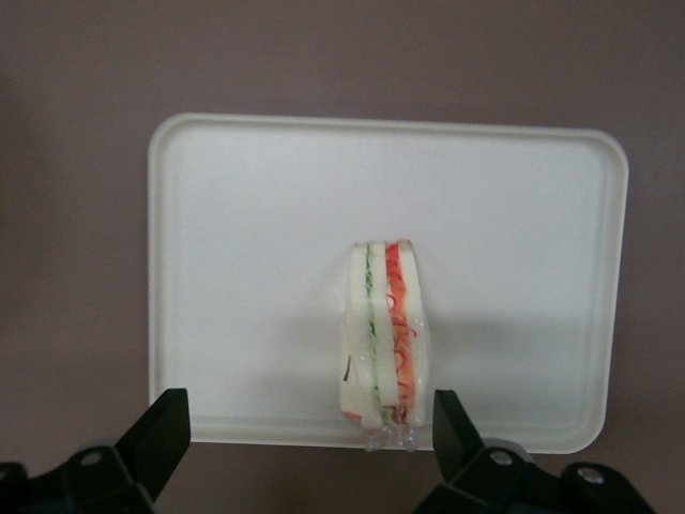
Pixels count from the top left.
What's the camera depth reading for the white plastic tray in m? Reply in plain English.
Estimated at 0.337 m.
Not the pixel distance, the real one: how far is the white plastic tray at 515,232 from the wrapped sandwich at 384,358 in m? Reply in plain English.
Approximately 0.154 m.
